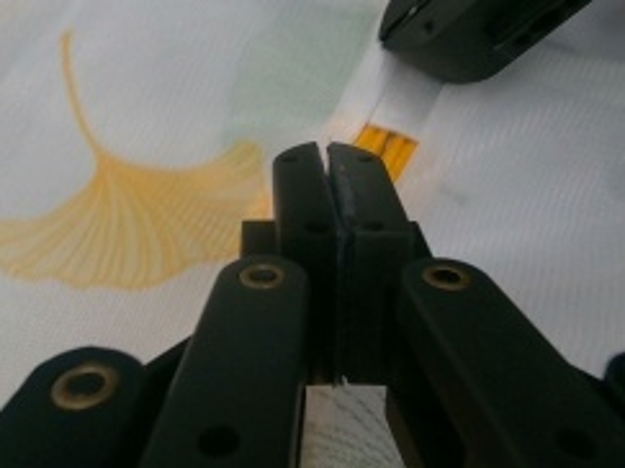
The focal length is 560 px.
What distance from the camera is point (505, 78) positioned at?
0.430 ft

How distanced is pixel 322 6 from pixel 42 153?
73mm

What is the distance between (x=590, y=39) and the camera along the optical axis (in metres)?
0.134

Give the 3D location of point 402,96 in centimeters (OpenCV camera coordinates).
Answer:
(2.0, -3.1, 12.6)

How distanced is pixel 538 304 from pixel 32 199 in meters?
0.111

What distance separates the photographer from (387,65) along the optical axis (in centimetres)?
12.6

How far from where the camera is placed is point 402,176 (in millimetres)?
124

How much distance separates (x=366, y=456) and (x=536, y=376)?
0.199ft

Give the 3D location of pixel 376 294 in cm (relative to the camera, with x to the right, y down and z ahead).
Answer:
(0.9, 0.8, 7.9)

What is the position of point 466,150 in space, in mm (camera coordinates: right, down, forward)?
(35, -19, 127)

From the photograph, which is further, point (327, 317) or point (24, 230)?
point (24, 230)

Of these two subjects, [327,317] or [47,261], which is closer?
[327,317]

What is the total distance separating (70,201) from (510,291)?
97 mm

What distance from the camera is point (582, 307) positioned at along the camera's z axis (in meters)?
0.123

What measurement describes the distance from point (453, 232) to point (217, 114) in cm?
5.8

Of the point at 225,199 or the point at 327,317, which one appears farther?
the point at 225,199

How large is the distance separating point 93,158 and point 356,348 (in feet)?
0.238

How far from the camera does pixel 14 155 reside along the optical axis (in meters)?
0.117

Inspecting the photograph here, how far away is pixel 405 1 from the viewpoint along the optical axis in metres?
0.112

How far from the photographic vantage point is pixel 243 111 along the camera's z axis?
0.124 meters

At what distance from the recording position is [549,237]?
125mm
